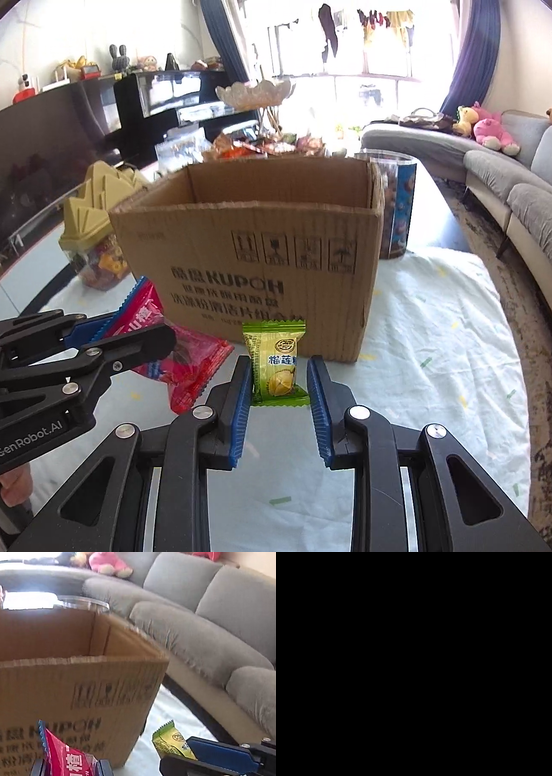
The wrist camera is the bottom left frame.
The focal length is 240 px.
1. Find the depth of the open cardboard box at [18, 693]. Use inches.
Close to 6.4 inches.
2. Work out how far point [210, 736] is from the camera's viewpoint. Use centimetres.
I'd say 41.2 centimetres.
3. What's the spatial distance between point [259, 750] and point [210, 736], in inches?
I'd say 9.9 inches.
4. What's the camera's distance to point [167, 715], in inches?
Close to 16.7 inches.
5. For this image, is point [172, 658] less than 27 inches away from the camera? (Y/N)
N
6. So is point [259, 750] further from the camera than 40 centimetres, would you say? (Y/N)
N
